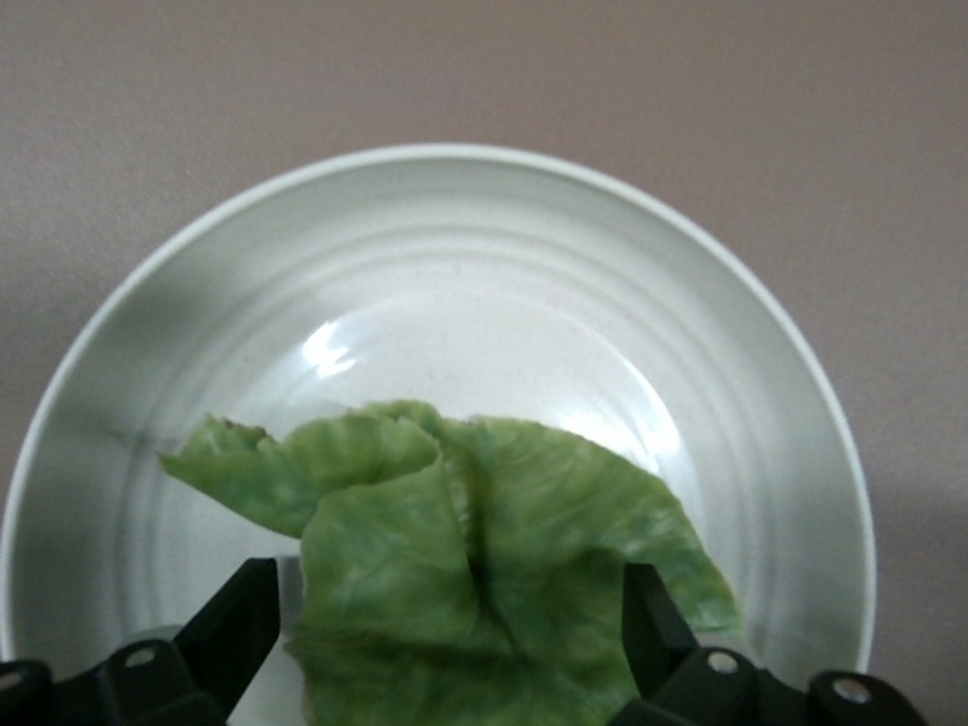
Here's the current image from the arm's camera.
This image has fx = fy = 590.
Q: Would you say the beige plate seen at x=452, y=256 is less than 5 cm from the gripper's fingertips?
A: No
Q: How far sideways must you move the gripper to be aligned with the green lettuce seen at x=484, y=560? No need to be exact.
A: Right: 1 cm
